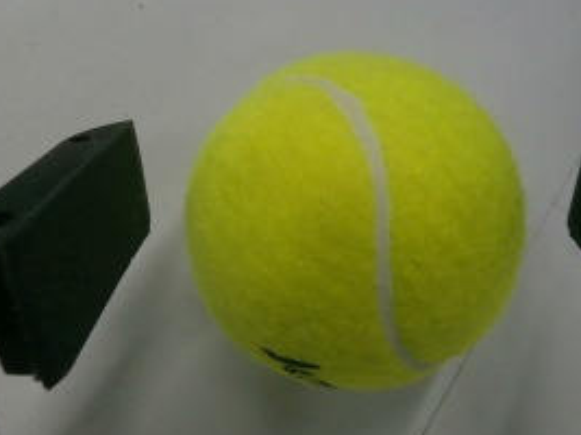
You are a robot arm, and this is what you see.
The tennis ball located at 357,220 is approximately 6 cm in width.
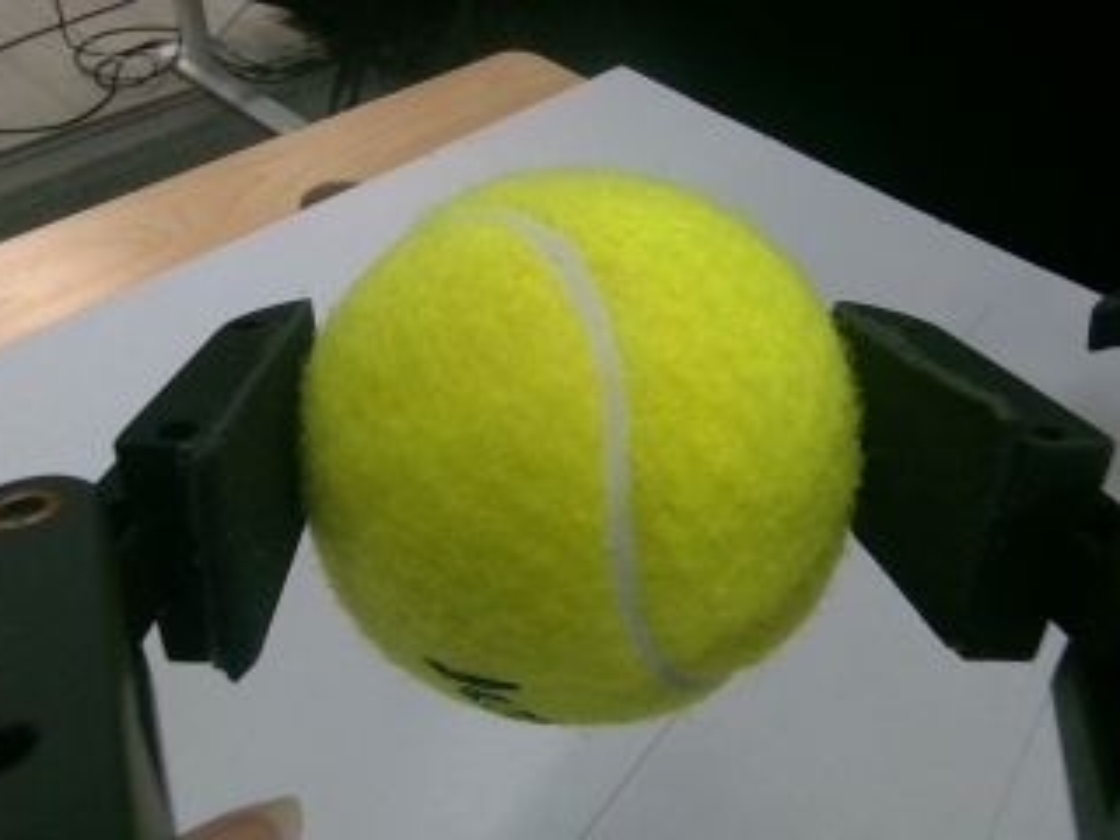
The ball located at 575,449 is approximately 7 cm in width.
